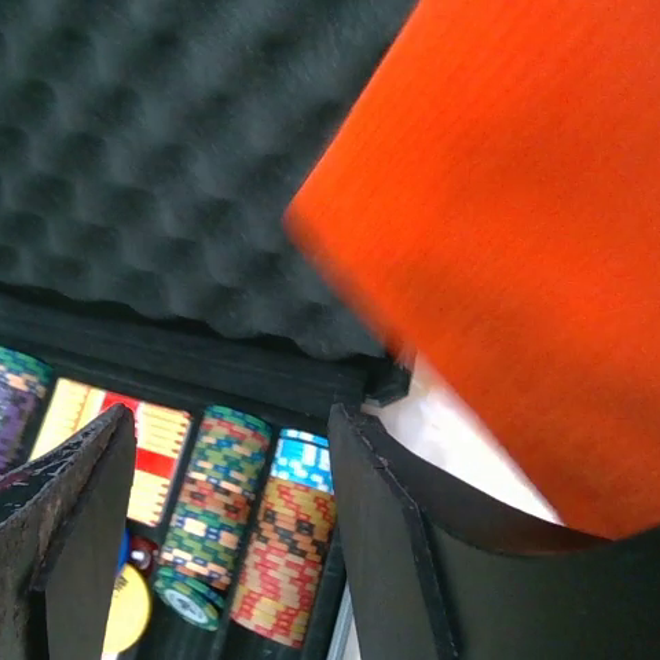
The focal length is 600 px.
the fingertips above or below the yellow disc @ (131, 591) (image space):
above
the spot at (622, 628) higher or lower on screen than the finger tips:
lower
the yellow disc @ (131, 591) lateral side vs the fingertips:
left
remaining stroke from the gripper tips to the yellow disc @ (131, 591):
2.0 centimetres
